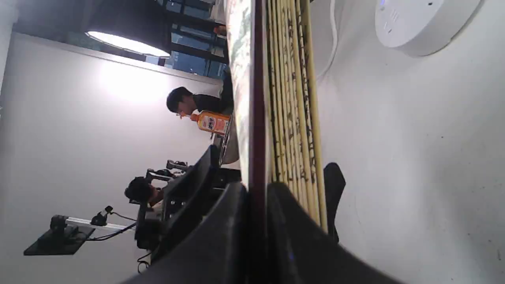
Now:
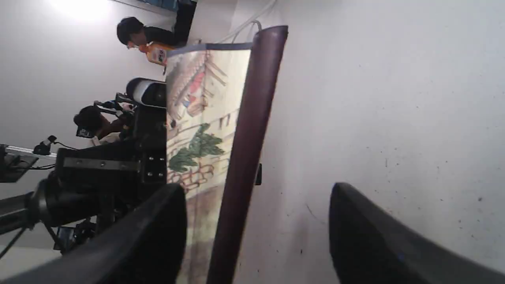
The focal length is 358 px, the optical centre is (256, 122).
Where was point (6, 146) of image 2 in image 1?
[66, 218]
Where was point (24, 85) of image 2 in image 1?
[83, 156]
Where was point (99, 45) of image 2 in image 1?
[152, 115]
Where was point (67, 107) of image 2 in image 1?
[122, 175]
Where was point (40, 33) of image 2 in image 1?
[100, 107]
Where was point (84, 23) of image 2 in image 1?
[138, 96]
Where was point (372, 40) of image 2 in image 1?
[453, 105]
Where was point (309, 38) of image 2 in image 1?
[373, 104]
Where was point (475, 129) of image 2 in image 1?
out of view
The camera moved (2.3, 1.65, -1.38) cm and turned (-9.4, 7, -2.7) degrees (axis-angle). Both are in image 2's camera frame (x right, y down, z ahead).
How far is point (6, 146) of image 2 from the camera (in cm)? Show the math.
Match in image 1: (66, 218)
Lens distortion: small
Corrected for the turn = (66, 218) rotated by (9.4, -7, 2.7) degrees = (9, 152)
Shift in y = 152 - 146 = 6 px, too small to triangulate
Depth by eye ≈ 142.1 cm
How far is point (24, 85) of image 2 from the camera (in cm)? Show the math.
Match in image 1: (83, 156)
Lens distortion: small
Corrected for the turn = (83, 156) rotated by (9.4, -7, 2.7) degrees = (25, 88)
Shift in y = 88 - 85 = 3 px, too small to triangulate
Depth by eye ≈ 307.0 cm
